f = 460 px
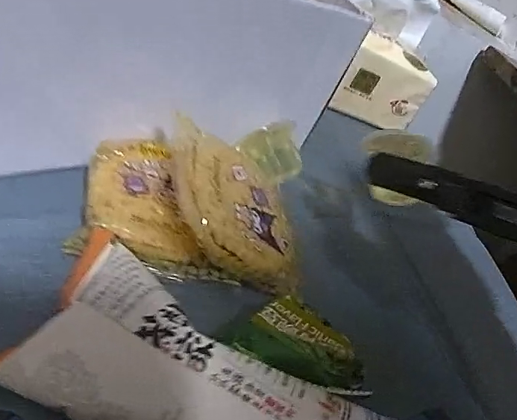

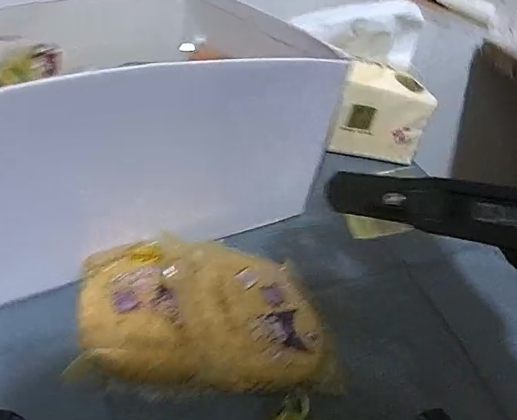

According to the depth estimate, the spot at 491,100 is 70.4 cm from the camera.
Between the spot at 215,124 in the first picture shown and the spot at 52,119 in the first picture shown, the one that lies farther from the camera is the spot at 215,124 in the first picture shown.
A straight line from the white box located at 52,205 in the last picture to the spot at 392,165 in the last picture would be 32.2 cm long.
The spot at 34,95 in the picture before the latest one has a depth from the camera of 19.6 cm.
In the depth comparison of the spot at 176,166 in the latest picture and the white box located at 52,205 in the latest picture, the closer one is the white box located at 52,205 in the latest picture.
